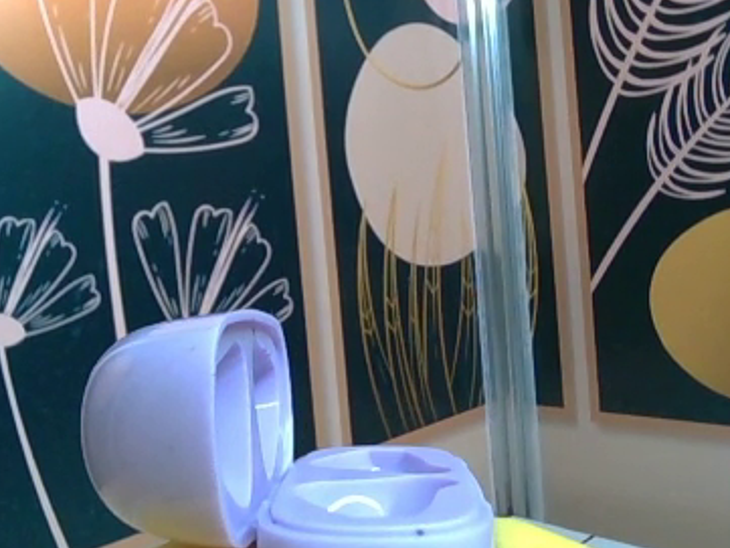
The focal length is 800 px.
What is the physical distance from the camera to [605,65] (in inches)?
31.28

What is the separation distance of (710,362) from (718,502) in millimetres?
134

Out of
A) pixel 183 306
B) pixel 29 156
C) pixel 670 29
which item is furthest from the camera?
pixel 670 29

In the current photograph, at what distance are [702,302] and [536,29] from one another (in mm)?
329

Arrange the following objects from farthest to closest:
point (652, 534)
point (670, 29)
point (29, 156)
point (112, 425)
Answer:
point (652, 534) → point (670, 29) → point (29, 156) → point (112, 425)

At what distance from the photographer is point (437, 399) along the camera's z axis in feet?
2.743

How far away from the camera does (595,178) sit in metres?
0.818

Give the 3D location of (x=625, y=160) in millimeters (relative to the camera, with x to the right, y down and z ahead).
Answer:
(259, -112, 791)

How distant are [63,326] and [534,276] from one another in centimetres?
51.5

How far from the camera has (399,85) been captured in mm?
804

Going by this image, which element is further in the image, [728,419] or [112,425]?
[728,419]

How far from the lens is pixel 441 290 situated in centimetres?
84.6

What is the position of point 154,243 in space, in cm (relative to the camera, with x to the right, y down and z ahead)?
(-15.9, -2.3, 60.4)

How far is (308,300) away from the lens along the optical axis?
71.2cm

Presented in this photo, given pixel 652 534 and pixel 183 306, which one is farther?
pixel 652 534

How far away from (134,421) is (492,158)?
0.828 meters

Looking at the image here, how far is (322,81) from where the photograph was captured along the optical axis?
2.392 ft

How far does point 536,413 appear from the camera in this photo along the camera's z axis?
2.918ft

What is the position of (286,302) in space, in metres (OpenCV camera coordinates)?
(-0.068, 0.024, 0.694)

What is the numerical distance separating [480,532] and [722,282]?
74.6 centimetres

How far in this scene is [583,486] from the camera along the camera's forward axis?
2.824ft

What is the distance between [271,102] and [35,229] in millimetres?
237
